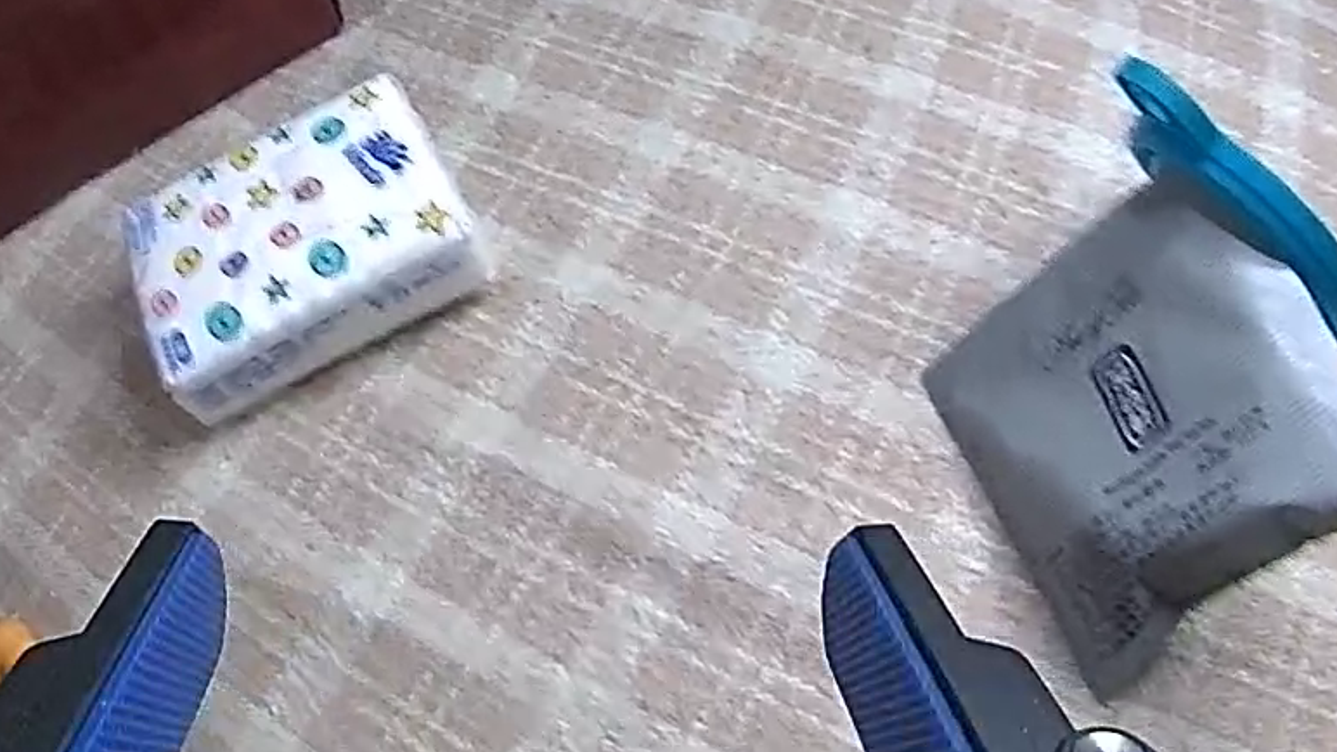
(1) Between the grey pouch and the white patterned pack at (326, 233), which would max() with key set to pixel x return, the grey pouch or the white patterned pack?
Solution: the grey pouch
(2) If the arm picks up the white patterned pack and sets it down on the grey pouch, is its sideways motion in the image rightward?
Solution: yes
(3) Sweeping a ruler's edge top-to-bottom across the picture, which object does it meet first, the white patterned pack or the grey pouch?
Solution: the white patterned pack
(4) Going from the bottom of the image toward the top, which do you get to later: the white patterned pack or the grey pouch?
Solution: the white patterned pack
